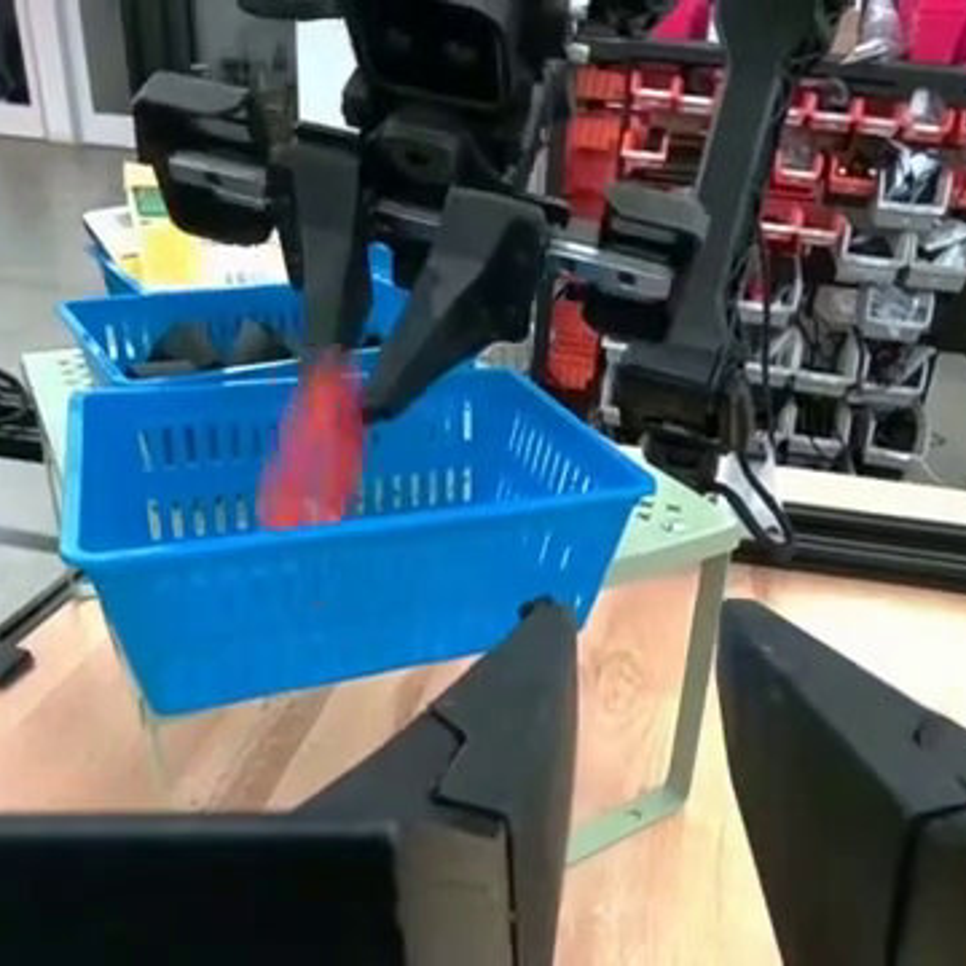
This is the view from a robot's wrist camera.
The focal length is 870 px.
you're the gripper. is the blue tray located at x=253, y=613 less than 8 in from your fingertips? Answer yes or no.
Yes
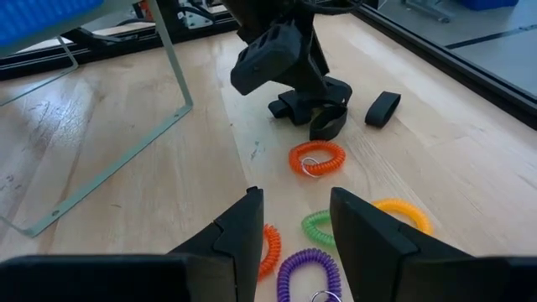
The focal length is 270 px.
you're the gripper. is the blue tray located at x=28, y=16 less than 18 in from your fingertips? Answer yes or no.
Yes
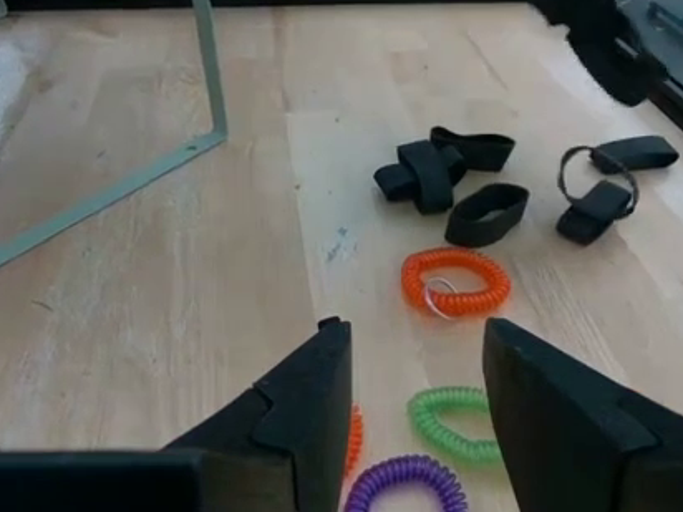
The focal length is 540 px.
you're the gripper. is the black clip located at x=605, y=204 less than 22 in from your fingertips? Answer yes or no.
Yes
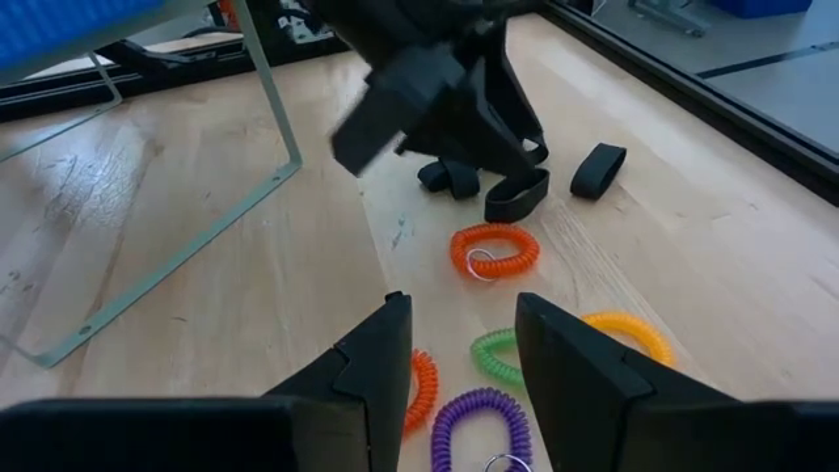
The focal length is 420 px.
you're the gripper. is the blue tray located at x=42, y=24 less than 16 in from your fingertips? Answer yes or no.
Yes
